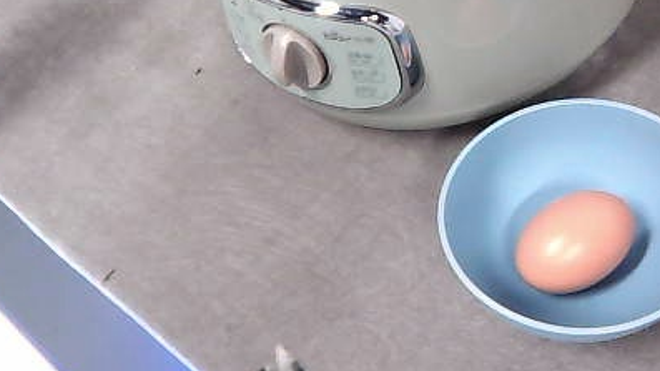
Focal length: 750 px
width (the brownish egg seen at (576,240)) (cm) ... 5.8
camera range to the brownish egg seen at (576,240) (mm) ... 350
